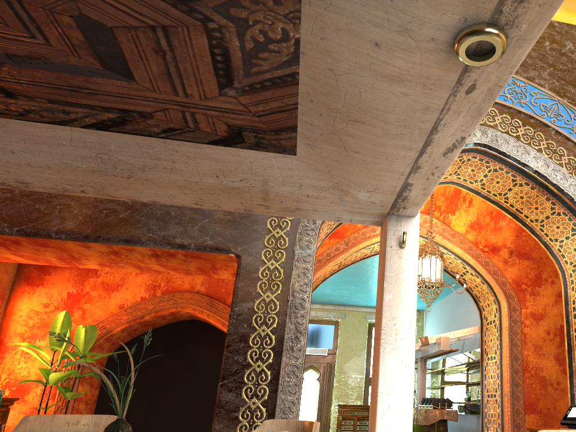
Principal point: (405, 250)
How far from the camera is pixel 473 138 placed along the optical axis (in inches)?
231

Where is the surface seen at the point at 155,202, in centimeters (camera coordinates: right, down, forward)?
(-157, -30, 302)

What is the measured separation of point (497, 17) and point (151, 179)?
2124 mm

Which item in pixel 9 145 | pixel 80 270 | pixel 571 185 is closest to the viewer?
pixel 9 145

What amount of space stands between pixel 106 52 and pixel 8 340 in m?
7.23

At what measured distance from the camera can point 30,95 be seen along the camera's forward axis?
215cm

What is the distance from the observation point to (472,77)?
1.80 meters

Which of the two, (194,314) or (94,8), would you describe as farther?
(194,314)

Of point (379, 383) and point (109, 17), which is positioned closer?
point (109, 17)

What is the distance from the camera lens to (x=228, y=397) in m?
4.53

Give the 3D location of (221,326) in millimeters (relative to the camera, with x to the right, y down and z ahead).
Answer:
(-2918, 1229, 7729)

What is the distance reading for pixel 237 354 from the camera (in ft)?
15.3

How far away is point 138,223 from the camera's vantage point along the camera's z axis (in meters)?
4.82

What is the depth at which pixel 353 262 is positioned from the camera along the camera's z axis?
959 cm

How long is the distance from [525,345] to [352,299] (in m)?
7.44

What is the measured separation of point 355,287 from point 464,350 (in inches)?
140

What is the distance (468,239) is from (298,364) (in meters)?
5.19

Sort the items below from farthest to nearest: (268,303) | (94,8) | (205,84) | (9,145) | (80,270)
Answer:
(80,270)
(268,303)
(9,145)
(205,84)
(94,8)

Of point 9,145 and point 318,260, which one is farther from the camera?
point 318,260

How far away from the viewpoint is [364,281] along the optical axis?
42.3ft

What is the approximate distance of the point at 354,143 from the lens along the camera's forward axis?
7.64ft

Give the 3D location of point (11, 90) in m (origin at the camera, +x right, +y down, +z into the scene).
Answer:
(-1.74, -0.70, 2.12)

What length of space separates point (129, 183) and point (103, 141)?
340 mm
